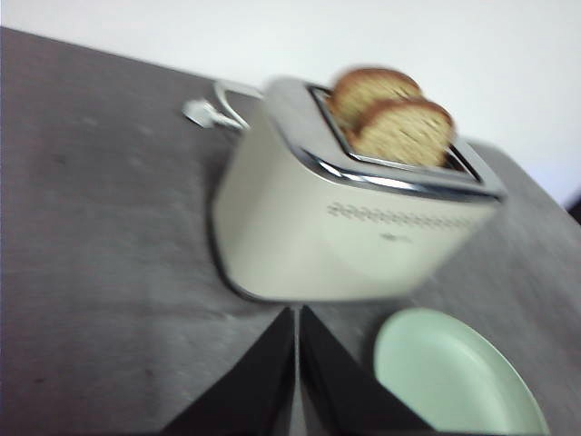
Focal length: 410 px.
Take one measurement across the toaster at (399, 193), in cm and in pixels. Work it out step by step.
Real size ≈ 28.7 cm
Endpoints: (218, 188), (503, 196)
Apparent size = √((503 − 218)² + (196 − 188)²) = 285 px
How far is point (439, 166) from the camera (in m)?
0.399
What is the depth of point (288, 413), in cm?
10.7
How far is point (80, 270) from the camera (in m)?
0.364
